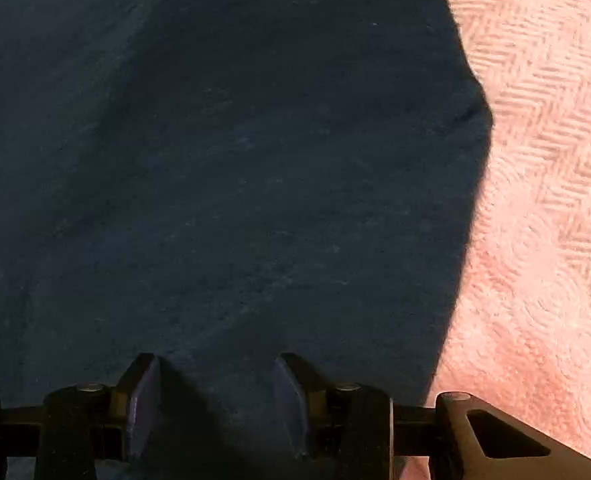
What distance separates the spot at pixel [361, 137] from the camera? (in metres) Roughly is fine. 0.18 metres
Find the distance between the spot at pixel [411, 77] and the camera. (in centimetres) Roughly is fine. 18 centimetres
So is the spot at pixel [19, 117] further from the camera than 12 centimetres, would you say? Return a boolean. True
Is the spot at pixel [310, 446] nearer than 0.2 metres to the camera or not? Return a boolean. True
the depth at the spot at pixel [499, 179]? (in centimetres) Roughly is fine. 21 centimetres
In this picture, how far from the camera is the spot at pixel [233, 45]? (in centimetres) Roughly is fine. 18 centimetres
